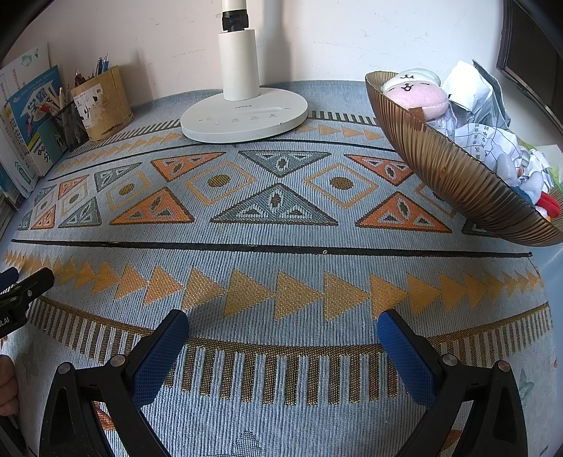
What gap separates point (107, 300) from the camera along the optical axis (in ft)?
0.360

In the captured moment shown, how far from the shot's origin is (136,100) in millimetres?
304

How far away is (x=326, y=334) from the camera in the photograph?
0.102 m

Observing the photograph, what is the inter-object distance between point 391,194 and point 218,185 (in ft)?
0.453

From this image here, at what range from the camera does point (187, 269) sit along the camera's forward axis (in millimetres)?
125

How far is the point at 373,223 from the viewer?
0.146 meters

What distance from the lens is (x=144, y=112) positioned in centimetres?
31.2

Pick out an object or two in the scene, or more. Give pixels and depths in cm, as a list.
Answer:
- ribbed brown bowl (461,178): 10.0 cm
- white desk lamp (242,112): 22.6 cm

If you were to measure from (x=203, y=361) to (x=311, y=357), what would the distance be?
53 millimetres

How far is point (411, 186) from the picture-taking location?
6.78 inches

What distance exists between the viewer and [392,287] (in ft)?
0.381

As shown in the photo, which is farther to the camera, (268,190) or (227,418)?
(268,190)

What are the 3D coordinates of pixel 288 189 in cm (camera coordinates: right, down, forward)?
(0.5, -2.9, 16.7)

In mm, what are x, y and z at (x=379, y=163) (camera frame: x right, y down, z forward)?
(92, -63, 192)

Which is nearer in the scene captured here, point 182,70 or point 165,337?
point 165,337

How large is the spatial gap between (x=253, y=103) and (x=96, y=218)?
21.5cm

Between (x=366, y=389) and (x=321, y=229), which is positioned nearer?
(x=366, y=389)

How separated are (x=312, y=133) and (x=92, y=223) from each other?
0.235 metres
